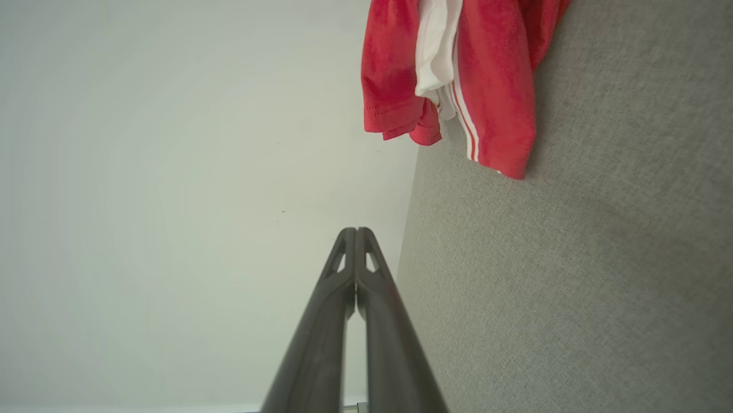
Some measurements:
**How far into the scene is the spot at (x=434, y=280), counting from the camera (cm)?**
31.7 cm

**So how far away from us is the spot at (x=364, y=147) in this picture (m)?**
0.556 m

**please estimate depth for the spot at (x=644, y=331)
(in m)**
0.108 m

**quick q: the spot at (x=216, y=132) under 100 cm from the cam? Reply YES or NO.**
YES

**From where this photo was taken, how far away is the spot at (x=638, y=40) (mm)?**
107 mm

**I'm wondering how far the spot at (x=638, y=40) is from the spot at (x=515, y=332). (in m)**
0.167 m

